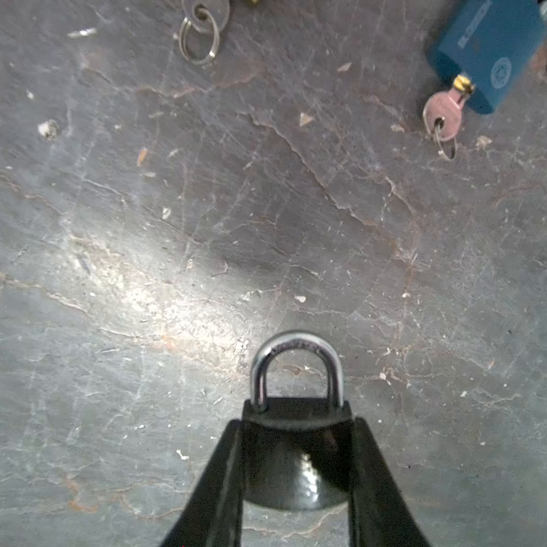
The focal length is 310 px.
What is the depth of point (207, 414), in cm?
16.1
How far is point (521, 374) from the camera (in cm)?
20.5
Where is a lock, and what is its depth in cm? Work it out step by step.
Position in the image: (296, 430)
Opposite edges: (244, 422), (352, 419)
Size in the image = sqrt((352 - 244)^2 + (422 - 419)^2) = 108 px
Real size: about 3.0 cm
Distance from the camera = focal length * real size / size in the image = 310 * 3.0 / 108 = 8.6 cm
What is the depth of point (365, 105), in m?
0.130
